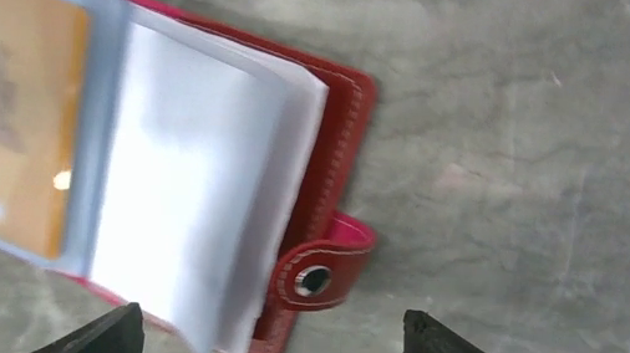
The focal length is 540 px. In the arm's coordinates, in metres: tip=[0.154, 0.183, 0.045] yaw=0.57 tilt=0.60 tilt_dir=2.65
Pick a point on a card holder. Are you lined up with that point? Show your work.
Card holder: pixel (300, 245)
Spot straight below the gripper: (282, 303)
Offset right in the picture ≈ 0.004 m
Offset up in the picture ≈ 0.018 m
Picture right, in the arm's axes = (cos(yaw), sin(yaw)) = (cos(0.57), sin(0.57)) = (0.842, 0.540)
Picture up, in the arm's axes = (-sin(yaw), cos(yaw)) = (-0.540, 0.842)
Move = offset right · picture right + offset up · picture up = 0.004 · (0.842, 0.540) + 0.018 · (-0.540, 0.842) = (-0.006, 0.017) m
New position = tip + move = (0.154, 0.183) + (-0.006, 0.017) = (0.148, 0.200) m
Length of the move = √((-0.006)² + 0.017²) = 0.018 m
Lined up (within 0.02 m)? 0.018 < 0.02, so yes
